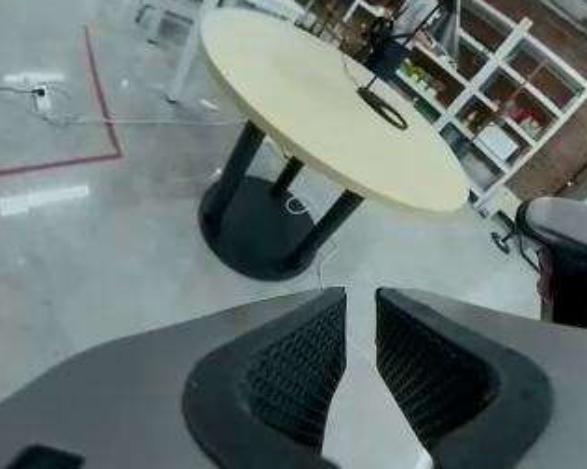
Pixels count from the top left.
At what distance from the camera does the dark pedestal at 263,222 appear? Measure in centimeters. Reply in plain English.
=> In this image, the depth of the dark pedestal at 263,222 is roughly 128.9 centimeters.
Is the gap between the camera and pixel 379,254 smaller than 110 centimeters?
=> no
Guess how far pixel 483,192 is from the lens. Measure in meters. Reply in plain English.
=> Relative to the camera, pixel 483,192 sits at a depth of 2.743 meters.
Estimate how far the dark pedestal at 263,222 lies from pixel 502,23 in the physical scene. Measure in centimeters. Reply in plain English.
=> The real-world distance between pixel 502,23 and the dark pedestal at 263,222 is approximately 319.0 centimeters.
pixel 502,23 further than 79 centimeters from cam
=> yes
